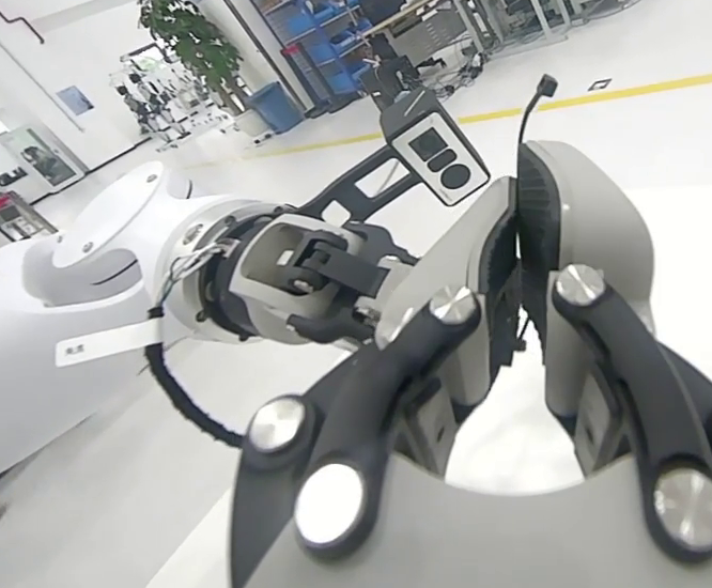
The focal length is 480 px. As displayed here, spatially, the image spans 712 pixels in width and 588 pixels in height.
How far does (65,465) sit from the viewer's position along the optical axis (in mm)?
2615

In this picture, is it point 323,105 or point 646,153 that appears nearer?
point 646,153

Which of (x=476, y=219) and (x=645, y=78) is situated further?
(x=645, y=78)

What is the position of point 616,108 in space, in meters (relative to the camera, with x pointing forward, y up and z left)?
(1.899, 0.839, -1.183)

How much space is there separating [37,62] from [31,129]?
2.581 ft

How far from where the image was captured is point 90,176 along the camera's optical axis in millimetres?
6849

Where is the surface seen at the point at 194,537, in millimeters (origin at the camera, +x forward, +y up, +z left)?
(576, -206, 127)

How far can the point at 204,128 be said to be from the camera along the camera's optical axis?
6058 mm

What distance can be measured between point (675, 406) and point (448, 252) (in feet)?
0.173

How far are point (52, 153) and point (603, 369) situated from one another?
25.538ft

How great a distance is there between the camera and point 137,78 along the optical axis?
20.238ft

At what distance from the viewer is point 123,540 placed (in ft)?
6.594

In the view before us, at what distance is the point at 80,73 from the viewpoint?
6.636 meters

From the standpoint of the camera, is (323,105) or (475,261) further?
(323,105)

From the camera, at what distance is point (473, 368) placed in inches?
3.59

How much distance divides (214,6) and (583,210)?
485.7 cm

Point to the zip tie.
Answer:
(525, 129)

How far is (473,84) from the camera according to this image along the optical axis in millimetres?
3321
